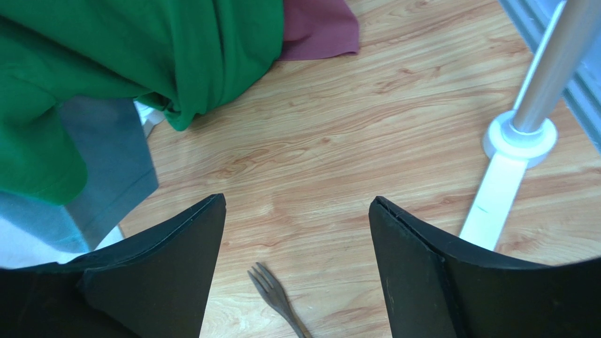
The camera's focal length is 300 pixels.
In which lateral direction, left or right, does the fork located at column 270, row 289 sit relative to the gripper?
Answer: left
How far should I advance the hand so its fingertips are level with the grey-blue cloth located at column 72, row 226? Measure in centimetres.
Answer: 5.7 centimetres
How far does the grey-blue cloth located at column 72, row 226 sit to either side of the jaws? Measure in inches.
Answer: 8.4 inches to the left
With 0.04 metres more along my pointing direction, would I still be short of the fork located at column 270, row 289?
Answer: no
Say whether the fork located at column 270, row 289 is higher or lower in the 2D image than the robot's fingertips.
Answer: lower
